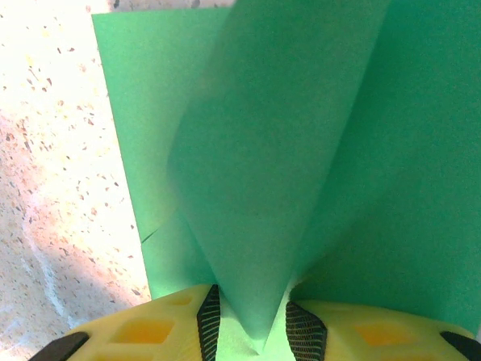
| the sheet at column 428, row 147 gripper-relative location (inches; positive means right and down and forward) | (1.2, -2.1, -0.5) |
